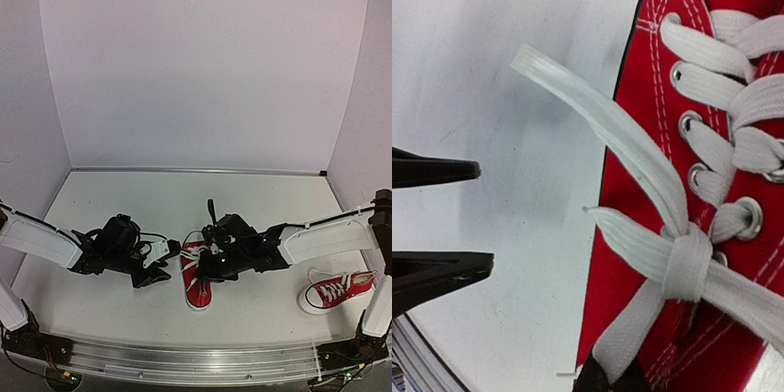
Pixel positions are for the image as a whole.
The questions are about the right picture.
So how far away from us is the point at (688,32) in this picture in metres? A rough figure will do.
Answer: 0.08
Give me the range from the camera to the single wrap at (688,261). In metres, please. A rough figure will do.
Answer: 0.07
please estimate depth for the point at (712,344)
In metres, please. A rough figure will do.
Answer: 0.07
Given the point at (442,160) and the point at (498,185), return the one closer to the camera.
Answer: point at (442,160)
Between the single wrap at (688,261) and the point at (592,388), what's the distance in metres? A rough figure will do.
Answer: 0.04
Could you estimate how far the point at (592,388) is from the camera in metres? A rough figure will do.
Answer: 0.07
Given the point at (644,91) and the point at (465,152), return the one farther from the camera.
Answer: point at (465,152)
